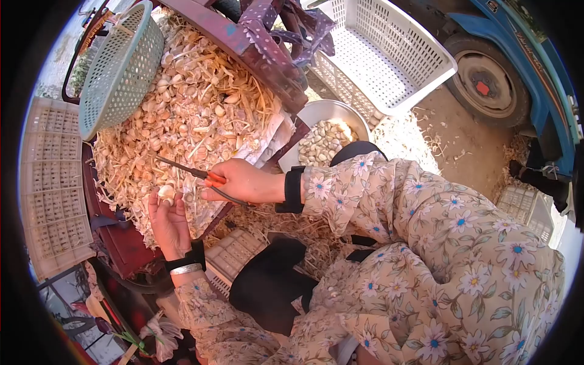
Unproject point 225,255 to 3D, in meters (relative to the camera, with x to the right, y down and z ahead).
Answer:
(-0.268, 0.239, 0.576)

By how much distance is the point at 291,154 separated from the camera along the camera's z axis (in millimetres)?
670

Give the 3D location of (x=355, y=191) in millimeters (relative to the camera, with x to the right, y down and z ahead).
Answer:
(64, 6, 222)

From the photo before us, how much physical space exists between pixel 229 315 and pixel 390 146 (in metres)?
0.724

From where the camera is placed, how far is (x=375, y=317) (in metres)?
0.122

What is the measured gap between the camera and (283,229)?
74.6 centimetres

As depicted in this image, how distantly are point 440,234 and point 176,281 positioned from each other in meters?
0.386

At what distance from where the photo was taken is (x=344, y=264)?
12.98 inches

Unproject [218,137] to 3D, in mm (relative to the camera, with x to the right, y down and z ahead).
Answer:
(-180, -104, 361)

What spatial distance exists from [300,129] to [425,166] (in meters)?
0.606

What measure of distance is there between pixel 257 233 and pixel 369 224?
0.607m

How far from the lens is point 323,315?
0.208 meters

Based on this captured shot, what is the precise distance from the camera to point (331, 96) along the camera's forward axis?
0.726 metres

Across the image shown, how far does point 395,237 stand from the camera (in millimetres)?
236

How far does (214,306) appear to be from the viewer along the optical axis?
9.74 inches

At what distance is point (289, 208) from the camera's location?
0.888ft

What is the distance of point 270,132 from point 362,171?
0.606 ft

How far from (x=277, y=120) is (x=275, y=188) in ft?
0.425
